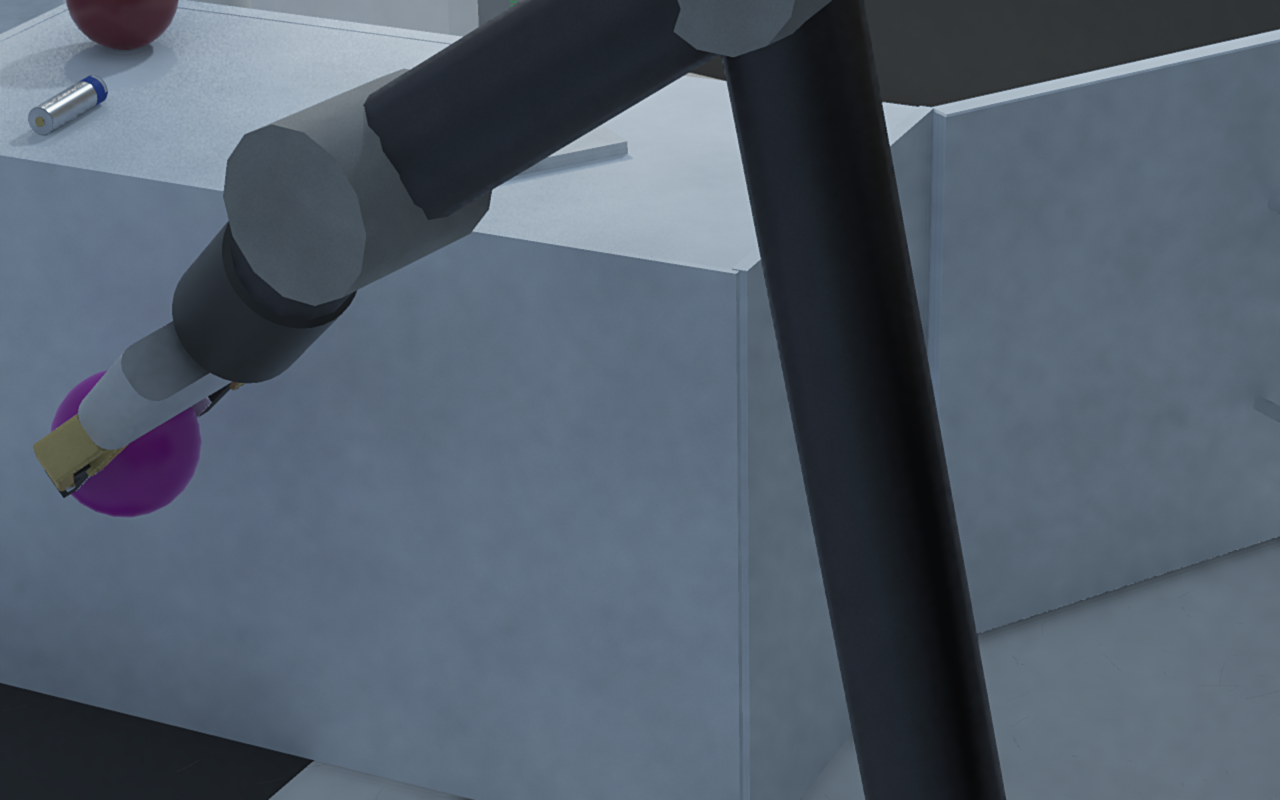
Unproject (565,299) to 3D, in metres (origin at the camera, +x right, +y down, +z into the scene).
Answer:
(-0.032, -0.043, 1.298)

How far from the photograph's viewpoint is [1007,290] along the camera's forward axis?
149.0cm

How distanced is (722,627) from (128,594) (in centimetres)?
32.5

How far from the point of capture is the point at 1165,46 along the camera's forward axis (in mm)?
2125

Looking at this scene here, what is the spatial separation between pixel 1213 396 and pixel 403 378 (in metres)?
0.474

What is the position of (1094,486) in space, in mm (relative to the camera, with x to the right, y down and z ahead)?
(237, 45, 1570)

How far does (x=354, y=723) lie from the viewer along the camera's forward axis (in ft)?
4.751

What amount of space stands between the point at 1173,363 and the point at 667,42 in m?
0.610

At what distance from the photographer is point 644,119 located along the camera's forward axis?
1.433 metres

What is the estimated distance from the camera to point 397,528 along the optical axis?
1.389 m

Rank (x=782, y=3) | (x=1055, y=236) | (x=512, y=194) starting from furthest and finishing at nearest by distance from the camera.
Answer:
1. (x=1055, y=236)
2. (x=512, y=194)
3. (x=782, y=3)

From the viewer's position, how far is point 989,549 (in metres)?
1.547

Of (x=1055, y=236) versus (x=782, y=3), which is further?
(x=1055, y=236)

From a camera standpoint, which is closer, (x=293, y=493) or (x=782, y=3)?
(x=782, y=3)

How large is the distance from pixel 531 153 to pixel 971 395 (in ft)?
1.619

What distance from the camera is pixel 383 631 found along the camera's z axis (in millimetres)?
1417

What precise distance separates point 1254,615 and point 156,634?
0.572 metres

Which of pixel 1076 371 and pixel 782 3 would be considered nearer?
pixel 782 3

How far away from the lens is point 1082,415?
5.075 feet

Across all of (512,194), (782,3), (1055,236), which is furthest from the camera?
(1055,236)

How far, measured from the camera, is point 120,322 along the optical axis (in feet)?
4.637

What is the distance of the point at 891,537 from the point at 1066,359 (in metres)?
0.478

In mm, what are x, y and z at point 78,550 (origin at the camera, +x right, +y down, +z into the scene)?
(-277, 74, 1483)
